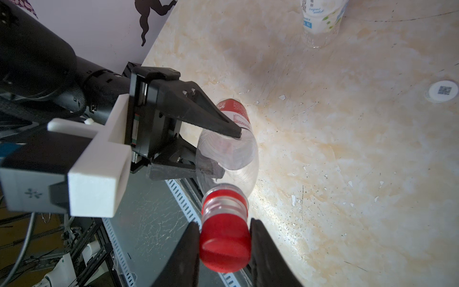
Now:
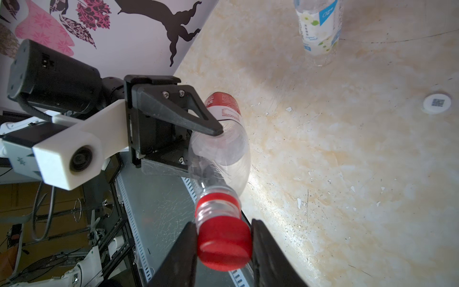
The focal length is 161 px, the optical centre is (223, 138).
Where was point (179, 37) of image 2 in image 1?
[151, 10]
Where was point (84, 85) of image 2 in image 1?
moved
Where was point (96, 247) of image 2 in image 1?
[68, 254]
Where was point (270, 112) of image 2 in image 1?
[261, 101]
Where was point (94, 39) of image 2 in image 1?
[32, 5]
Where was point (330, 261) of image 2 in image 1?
[325, 259]
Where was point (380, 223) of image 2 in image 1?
[377, 219]
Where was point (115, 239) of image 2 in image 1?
[88, 245]
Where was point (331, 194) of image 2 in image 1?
[327, 190]
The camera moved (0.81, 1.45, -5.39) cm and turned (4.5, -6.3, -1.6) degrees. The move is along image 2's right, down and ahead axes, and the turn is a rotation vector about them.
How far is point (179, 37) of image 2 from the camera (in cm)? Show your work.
Same point in image 1: (151, 10)
Lens distortion: small, but non-square pixels can throw off triangulation
Depth by eye: about 64.1 cm
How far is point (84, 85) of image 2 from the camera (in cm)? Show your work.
Same point in image 1: it moved, so can't triangulate
Depth by eye: about 17.9 cm
